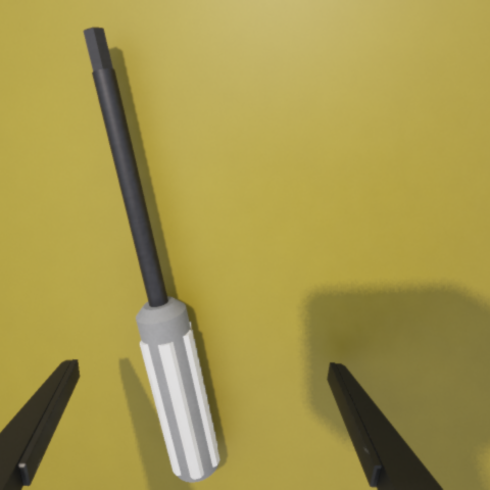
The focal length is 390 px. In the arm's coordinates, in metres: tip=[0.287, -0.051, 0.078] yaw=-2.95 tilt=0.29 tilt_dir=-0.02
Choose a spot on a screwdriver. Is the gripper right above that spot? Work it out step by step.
Screwdriver: pixel (161, 310)
Where the gripper would land: (218, 340)
Error right in the image ≈ -0.014 m
Error up in the image ≈ 0.015 m
Image right, in the arm's axes = (cos(yaw), sin(yaw)) = (cos(-2.95), sin(-2.95)) = (-0.982, -0.190)
Image up, in the arm's axes = (-sin(yaw), cos(yaw)) = (0.190, -0.982)
Move = error right × image right + error up × image up = -0.014 × (-0.982, -0.190) + 0.015 × (0.190, -0.982) = (0.017, -0.012) m
New position = tip + move = (0.287, -0.051) + (0.017, -0.012) = (0.304, -0.063) m
Length of the move = √(0.017² + (-0.012)²) = 0.021 m
Lined up (within 0.02 m)? 0.021 ≥ 0.02, so no
